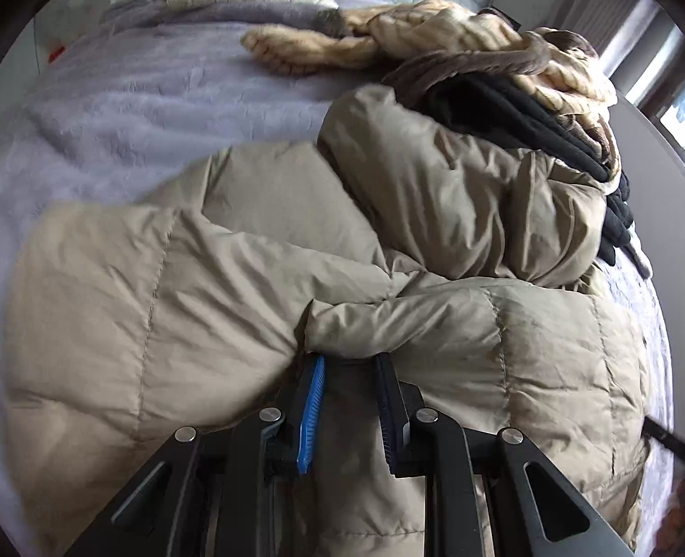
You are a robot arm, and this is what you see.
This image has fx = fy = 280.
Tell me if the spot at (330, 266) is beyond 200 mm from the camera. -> No
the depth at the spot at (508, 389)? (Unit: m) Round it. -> About 0.10 m
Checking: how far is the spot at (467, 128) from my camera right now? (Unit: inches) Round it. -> About 9 in
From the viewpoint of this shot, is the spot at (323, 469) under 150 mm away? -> Yes
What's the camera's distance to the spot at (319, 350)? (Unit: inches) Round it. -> About 4 in
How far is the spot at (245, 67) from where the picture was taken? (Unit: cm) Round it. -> About 28 cm
